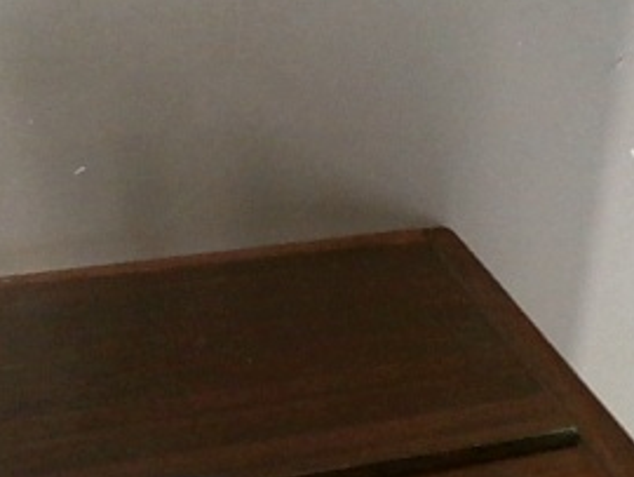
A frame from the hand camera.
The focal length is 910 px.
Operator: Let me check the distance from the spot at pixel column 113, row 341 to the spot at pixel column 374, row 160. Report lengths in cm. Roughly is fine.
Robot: I get 10 centimeters.
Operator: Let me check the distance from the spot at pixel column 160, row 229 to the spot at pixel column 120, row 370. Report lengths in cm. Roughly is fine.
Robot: I get 7 centimeters.
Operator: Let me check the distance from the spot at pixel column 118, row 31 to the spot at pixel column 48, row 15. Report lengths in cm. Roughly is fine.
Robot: I get 2 centimeters.
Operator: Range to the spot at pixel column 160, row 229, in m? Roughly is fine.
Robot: 0.29 meters, roughly.
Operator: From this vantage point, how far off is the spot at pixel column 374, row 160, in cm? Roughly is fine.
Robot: Estimated at 29 centimeters.
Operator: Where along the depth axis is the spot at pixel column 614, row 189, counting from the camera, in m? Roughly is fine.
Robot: About 0.32 meters.
